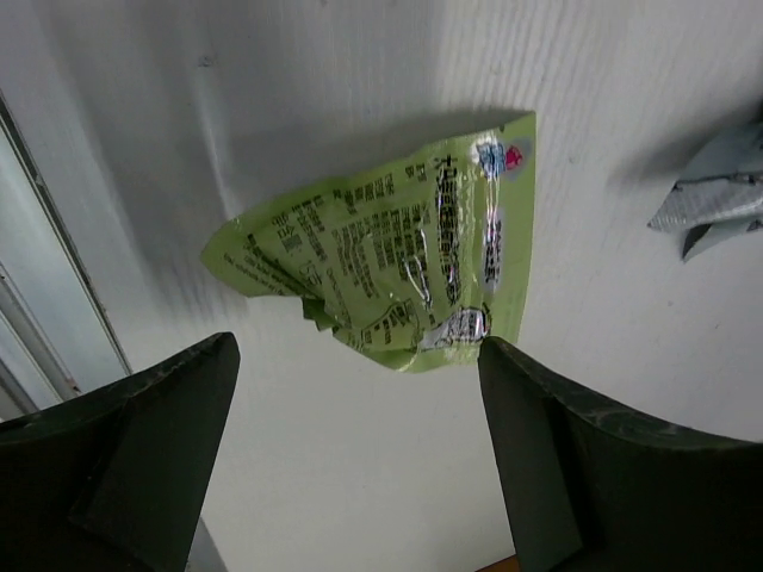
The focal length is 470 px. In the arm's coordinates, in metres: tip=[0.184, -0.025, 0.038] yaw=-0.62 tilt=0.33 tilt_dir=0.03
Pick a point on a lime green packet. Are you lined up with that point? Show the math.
Lime green packet: at (403, 255)
Spot straight below the gripper: (355, 343)
Offset right in the picture ≈ 0.017 m
Offset up in the picture ≈ 0.026 m
Picture right, in the arm's axes = (cos(yaw), sin(yaw)) = (cos(-0.62), sin(-0.62)) = (0.814, -0.581)
Picture up, in the arm's axes = (-sin(yaw), cos(yaw)) = (0.581, 0.814)
Move = offset right × picture right + offset up × picture up = 0.017 × (0.814, -0.581) + 0.026 × (0.581, 0.814) = (0.029, 0.011) m
Goal = tip + move = (0.184, -0.025) + (0.029, 0.011) = (0.213, -0.014) m
Distance to move = √(0.029² + 0.011²) = 0.031 m
Lined up (within 0.02 m)? 0.031 ≥ 0.02, so no
